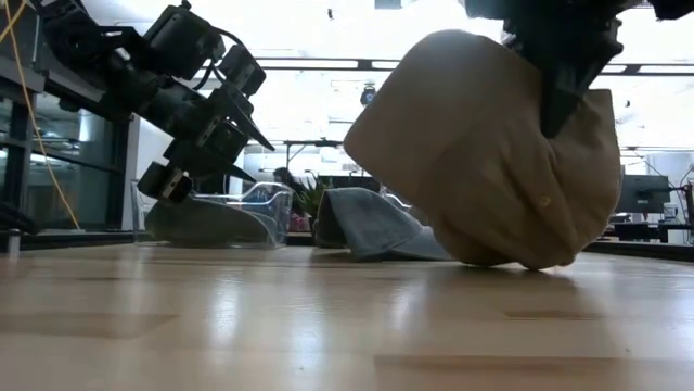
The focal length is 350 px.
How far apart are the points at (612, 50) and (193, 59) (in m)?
0.41
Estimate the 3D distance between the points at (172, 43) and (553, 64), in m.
0.38
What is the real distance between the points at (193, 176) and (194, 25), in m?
0.17
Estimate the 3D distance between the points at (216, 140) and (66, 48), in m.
0.17
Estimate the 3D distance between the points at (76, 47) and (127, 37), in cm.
5.2
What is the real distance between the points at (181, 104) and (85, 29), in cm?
13.9
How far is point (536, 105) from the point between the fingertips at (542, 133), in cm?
2.2
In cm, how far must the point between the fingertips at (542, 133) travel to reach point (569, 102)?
2.9
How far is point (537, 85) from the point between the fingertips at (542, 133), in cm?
4.1
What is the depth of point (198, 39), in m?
0.41
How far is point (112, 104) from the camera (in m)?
0.41
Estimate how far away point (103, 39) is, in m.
0.38
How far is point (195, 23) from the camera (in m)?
0.41
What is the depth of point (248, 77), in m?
0.41
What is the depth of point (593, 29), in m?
0.25
